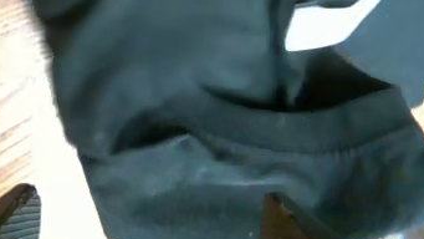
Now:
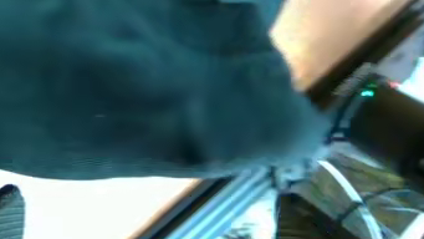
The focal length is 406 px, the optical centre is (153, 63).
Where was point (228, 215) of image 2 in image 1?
hidden
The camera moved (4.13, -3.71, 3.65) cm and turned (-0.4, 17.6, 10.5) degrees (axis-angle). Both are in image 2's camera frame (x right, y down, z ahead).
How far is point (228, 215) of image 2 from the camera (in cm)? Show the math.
Match in image 1: hidden, so can't triangulate
Depth ≈ 33.4 cm
